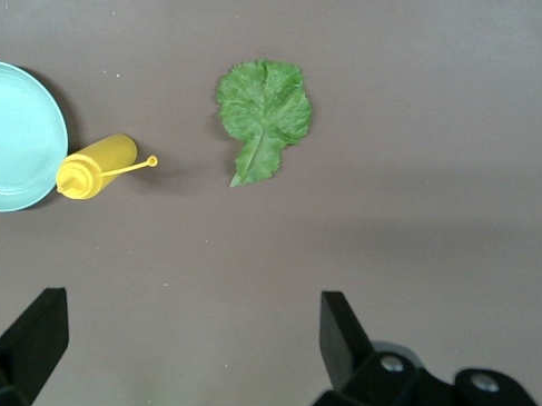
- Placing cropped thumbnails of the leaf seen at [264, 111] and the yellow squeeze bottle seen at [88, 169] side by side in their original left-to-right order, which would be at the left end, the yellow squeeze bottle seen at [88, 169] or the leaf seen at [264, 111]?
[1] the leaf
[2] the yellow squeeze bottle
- 2
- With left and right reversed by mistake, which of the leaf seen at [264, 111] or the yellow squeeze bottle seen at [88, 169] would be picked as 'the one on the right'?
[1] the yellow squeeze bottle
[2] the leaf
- 1
